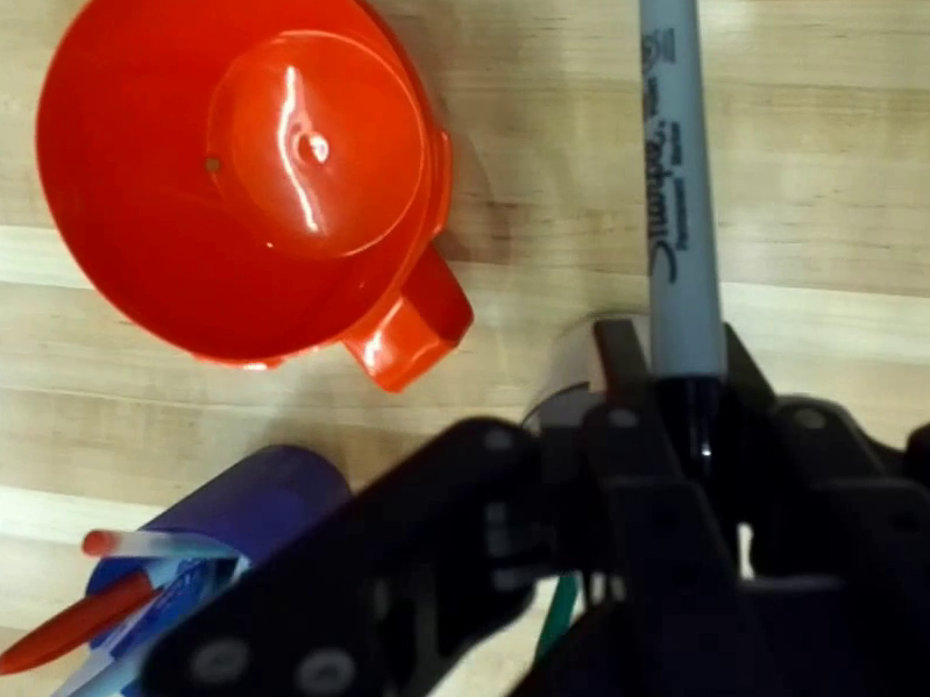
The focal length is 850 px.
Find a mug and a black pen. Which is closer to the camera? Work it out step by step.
Mug: at (128, 161), depth ≈ 32.2 cm
Black pen: at (683, 150), depth ≈ 16.7 cm
Depths: 16.7 < 32.2
Answer: black pen
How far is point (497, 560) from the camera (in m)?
0.118
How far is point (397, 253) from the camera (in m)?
0.303
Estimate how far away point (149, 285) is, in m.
0.310
